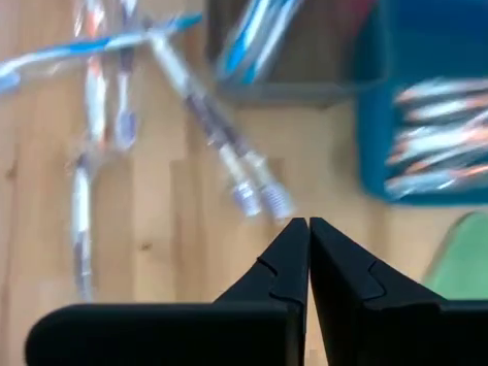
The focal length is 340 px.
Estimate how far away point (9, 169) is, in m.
0.264
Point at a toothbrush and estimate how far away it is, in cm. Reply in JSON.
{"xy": [185, 82], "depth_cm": 27.5}
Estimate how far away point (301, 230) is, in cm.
9.3
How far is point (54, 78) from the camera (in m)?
0.274
